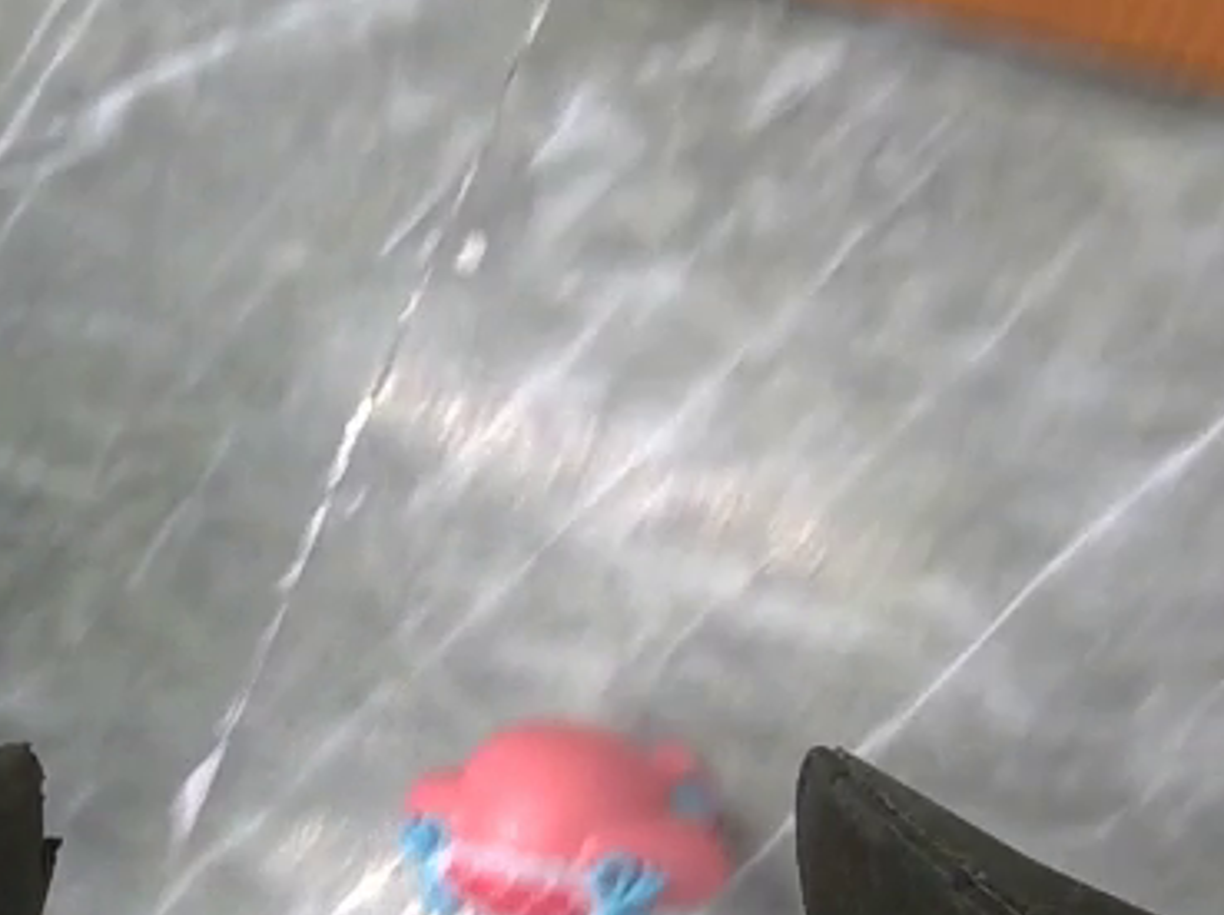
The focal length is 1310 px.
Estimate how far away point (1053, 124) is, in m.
0.249
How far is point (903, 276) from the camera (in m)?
0.257
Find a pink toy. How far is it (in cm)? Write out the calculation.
Location: (555, 827)
Edges: (410, 798), (730, 871)
Span in pixels = √((730 − 410)² + (871 − 798)²) = 328 px
Real span ≈ 5.6 cm
Depth = focal length × real span ÷ span in pixels = 1310 × 5.6 ÷ 328 = 22.4 cm
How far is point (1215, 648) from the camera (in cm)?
22.6
